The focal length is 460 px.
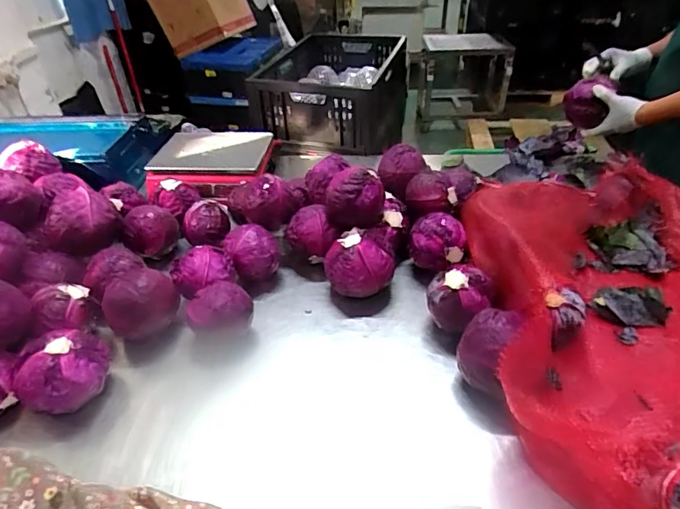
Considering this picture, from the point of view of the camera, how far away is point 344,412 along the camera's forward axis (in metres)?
0.776

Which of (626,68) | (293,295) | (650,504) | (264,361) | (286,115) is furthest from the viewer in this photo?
(286,115)

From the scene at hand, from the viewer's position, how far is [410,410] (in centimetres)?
75.3

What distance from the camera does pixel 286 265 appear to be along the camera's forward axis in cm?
101.3

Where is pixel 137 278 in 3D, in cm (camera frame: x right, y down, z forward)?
(-36.0, 4.3, 81.9)

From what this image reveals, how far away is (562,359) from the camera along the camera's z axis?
0.744m

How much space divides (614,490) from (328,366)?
0.459 m

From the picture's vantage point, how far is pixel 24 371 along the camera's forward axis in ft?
2.268

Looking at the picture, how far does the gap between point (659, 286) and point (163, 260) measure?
3.452 ft

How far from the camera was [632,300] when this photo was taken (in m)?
0.855

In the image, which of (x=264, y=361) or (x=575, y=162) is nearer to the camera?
(x=264, y=361)

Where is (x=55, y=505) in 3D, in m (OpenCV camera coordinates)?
(-0.202, 0.178, 0.327)

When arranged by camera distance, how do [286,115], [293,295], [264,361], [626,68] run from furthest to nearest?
1. [286,115]
2. [626,68]
3. [293,295]
4. [264,361]

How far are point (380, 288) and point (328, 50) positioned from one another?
1.152m

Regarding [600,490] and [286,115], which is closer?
[600,490]

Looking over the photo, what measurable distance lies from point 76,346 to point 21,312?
0.349 ft

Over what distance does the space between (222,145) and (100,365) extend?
773 mm

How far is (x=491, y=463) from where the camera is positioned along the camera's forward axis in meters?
0.661

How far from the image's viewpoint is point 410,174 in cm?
102.4

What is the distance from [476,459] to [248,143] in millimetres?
988

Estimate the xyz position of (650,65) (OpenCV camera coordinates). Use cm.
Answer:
(76.7, -46.6, 113.7)

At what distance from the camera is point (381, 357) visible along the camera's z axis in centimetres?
82.3

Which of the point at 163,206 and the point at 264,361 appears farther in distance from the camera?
the point at 163,206
